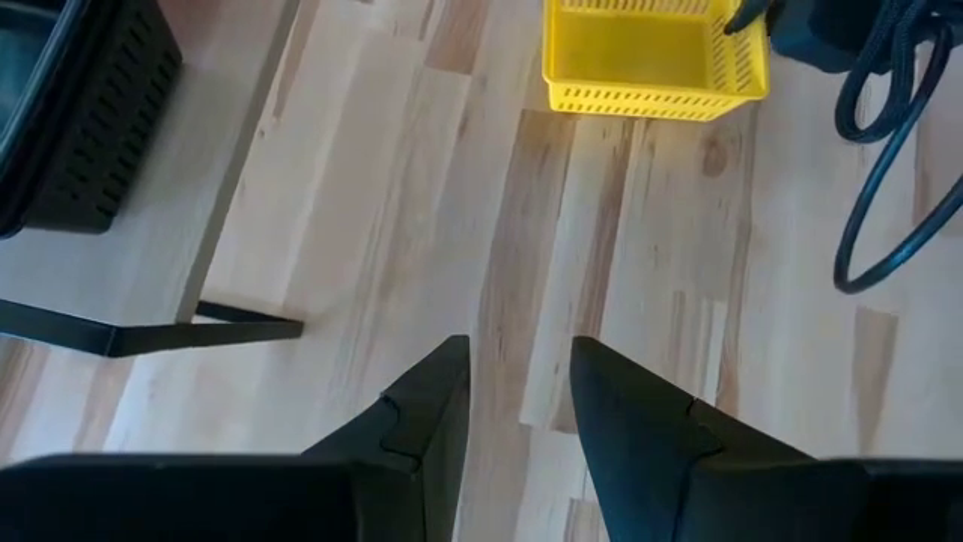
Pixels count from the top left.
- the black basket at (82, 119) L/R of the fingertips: left
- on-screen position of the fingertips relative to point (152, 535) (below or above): above
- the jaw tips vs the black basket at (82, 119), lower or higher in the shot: lower
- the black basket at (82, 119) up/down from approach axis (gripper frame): 4.9 cm up
